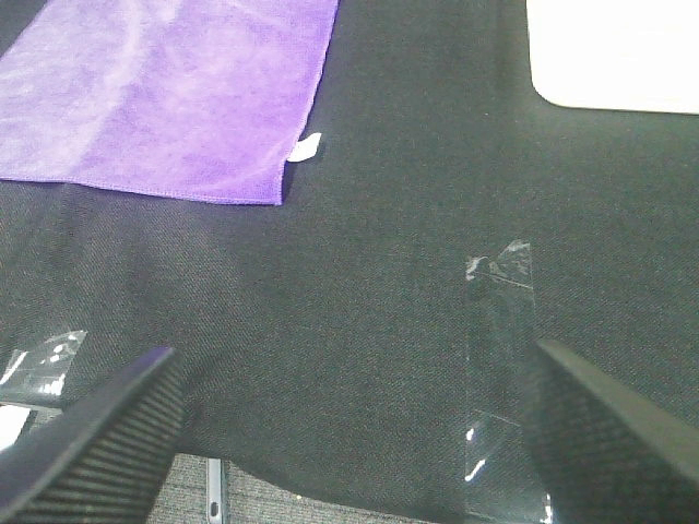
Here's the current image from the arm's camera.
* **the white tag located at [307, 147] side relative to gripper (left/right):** left
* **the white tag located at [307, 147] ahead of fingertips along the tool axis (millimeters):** 348
